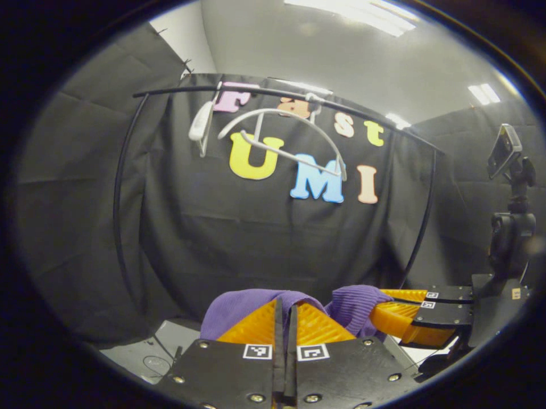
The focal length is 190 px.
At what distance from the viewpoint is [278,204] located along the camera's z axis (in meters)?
0.986

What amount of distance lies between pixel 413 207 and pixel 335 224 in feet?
1.719

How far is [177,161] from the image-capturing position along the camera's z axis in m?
0.925

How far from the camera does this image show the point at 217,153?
0.979 m

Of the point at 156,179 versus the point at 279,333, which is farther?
the point at 156,179

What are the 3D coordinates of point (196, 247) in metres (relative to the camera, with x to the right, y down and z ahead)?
(-0.416, 0.262, 0.898)

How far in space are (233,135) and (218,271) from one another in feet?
2.946

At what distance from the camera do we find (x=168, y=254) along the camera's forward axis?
0.876 m

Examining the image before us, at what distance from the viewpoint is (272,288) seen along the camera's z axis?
927mm

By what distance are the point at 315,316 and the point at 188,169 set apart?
1027 mm

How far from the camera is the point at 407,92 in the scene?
1.518 metres

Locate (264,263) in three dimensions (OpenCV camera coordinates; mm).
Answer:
(-50, 365, 936)

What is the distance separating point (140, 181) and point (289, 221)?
91.4 centimetres

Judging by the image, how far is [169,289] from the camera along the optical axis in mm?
872

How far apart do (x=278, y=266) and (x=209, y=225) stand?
1.489ft

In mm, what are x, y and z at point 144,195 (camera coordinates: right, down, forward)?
(-762, -60, 876)

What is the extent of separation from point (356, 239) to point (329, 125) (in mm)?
911

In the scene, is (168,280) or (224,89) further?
(168,280)

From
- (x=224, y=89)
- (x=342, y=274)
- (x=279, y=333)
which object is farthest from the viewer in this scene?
(x=342, y=274)

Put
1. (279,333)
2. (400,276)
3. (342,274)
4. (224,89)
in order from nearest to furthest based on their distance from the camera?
(279,333)
(224,89)
(400,276)
(342,274)

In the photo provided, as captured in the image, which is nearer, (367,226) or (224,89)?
(224,89)

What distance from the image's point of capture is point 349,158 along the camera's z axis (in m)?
1.093

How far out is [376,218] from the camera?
1062 mm
